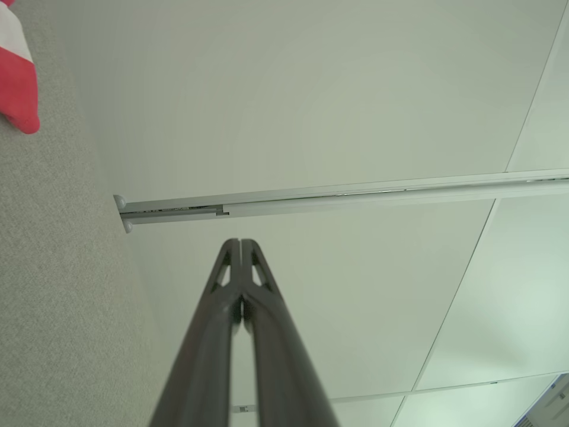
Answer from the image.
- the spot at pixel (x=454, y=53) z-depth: 676 millimetres
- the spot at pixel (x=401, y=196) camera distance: 826 millimetres
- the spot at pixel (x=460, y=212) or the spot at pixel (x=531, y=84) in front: the spot at pixel (x=531, y=84)
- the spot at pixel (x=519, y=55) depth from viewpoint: 701 millimetres
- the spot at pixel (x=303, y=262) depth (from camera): 888 millimetres
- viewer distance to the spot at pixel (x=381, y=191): 816 millimetres
